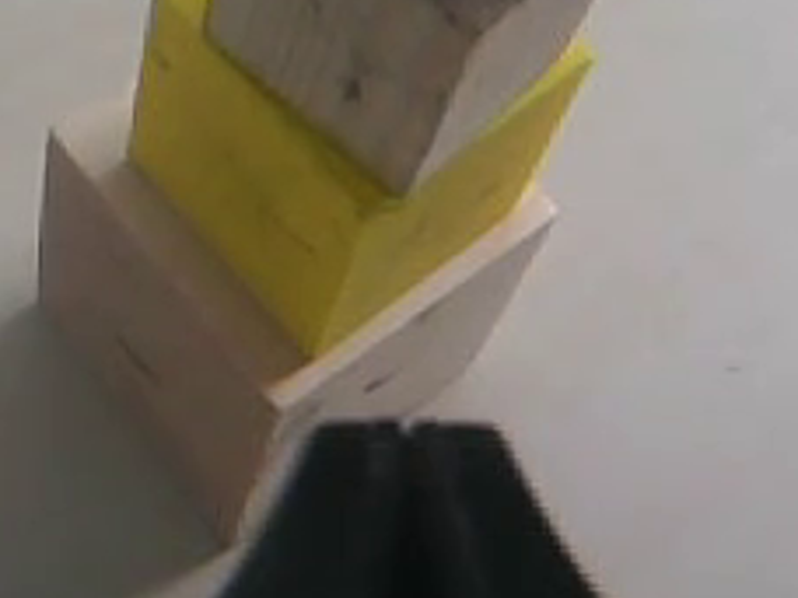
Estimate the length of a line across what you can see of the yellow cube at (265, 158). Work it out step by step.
True size ≈ 7.8 cm
Edges: (134, 127), (506, 215)
Size in pixels = sqrt((506 - 134)^2 + (215 - 127)^2) = 382 px
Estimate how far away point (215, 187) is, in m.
0.336
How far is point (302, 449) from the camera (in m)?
0.372
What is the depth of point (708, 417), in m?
0.444
